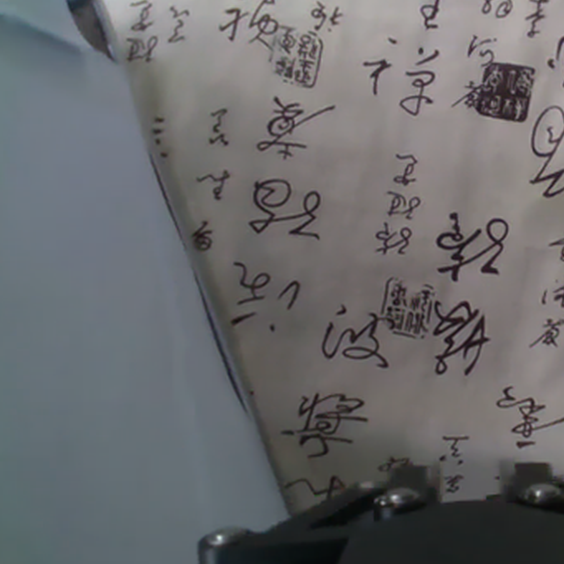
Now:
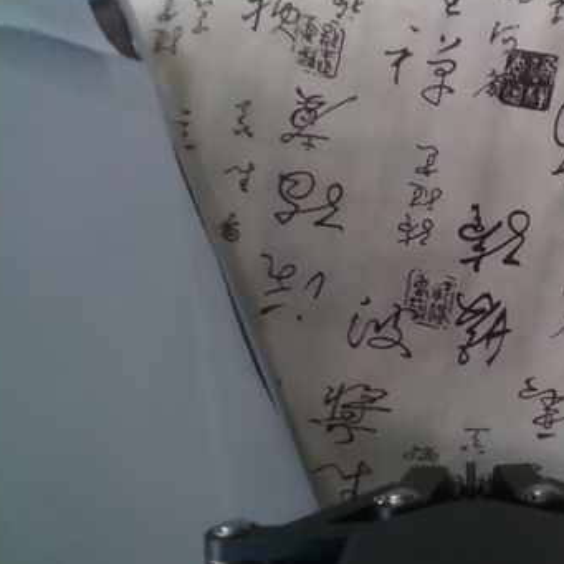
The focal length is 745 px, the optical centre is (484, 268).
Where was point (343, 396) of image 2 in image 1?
[318, 406]
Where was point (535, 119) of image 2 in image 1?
[512, 130]
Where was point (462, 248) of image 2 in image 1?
[440, 257]
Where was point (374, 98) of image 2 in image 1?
[353, 107]
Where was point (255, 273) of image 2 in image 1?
[227, 283]
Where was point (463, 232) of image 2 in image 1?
[442, 241]
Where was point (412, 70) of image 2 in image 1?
[391, 80]
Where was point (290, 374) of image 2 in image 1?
[262, 386]
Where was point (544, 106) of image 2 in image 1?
[522, 117]
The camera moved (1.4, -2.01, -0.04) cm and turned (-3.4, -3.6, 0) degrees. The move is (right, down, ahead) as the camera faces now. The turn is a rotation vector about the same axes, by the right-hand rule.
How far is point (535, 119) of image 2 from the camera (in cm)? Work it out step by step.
In image 1: (512, 130)
Lens distortion: small
With the camera's turn undone = (512, 130) rotated by (3.4, 3.6, 0) degrees = (560, 83)
Shift in y = 83 - 119 = -36 px
Pixels from centre = 83 - 268 = -185 px
Depth = (focal length * move down - pixels from centre * move ahead) / shift = (745 * (-2.01) - (-185) * (-0.04)) / (-36) = (-1497.45 - 7.4) / (-36) = -1504.85 / (-36) = 41.8 cm
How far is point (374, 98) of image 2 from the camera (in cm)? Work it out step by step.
In image 1: (353, 107)
Lens distortion: small
With the camera's turn undone = (353, 107) rotated by (3.4, 3.6, 0) degrees = (399, 62)
Shift in y = 62 - 98 = -36 px
Pixels from centre = 62 - 268 = -206 px
Depth = (focal length * move down - pixels from centre * move ahead) / shift = (745 * (-2.01) - (-206) * (-0.04)) / (-36) = (-1497.45 - 8.24) / (-36) = -1505.69 / (-36) = 41.8 cm
